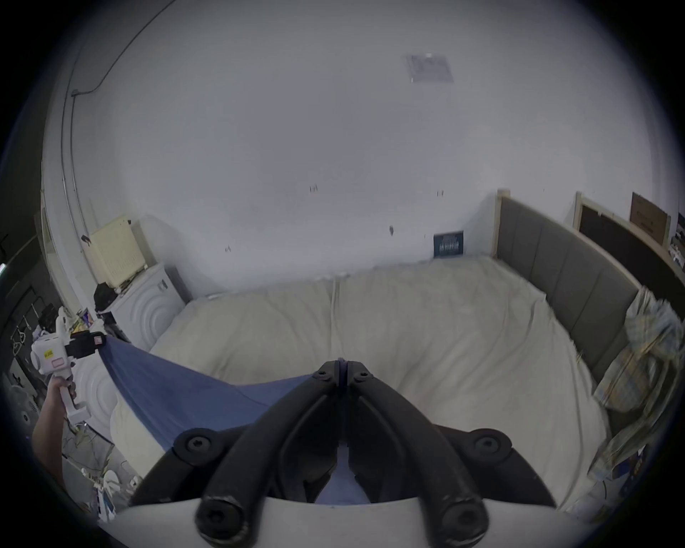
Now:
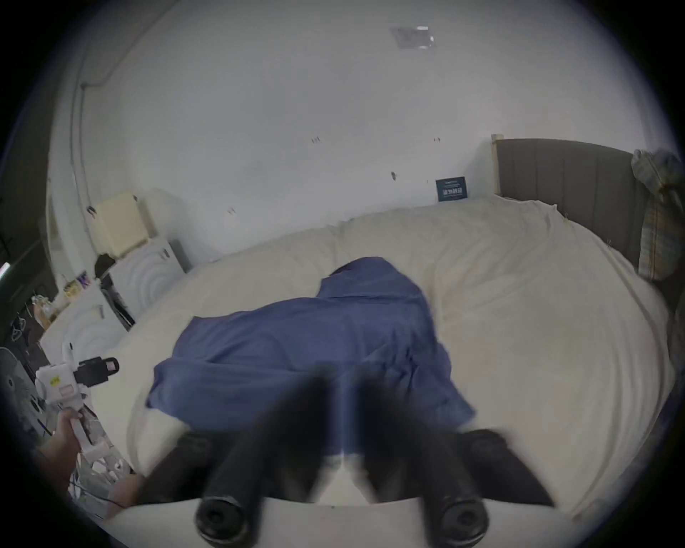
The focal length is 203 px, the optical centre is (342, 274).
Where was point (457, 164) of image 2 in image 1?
[457, 219]
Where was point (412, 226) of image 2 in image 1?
[404, 301]
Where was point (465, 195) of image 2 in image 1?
[461, 251]
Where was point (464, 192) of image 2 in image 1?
[460, 248]
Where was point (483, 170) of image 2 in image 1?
[483, 224]
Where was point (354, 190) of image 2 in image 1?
[351, 242]
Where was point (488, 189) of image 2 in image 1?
[485, 247]
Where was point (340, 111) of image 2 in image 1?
[341, 158]
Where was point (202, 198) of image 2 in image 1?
[197, 233]
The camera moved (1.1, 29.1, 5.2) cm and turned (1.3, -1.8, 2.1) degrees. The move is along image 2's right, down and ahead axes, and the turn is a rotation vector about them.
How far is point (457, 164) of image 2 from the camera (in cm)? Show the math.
In image 1: (457, 219)
Lens distortion: too large to triangulate
Depth ≈ 85.7 cm
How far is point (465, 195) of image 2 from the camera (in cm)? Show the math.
In image 1: (461, 251)
Lens distortion: too large to triangulate
Depth ≈ 93.0 cm
